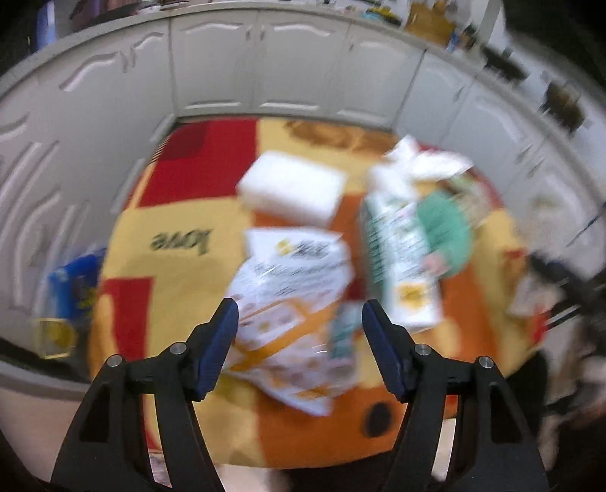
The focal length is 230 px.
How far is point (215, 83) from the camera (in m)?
0.944
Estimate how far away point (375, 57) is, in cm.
88.6
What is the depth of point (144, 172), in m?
0.223
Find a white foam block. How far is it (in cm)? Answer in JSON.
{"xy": [292, 189], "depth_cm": 19.5}
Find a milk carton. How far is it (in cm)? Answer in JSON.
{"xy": [402, 265], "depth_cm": 15.8}
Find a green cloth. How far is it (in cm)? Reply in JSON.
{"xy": [451, 231], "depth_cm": 15.7}
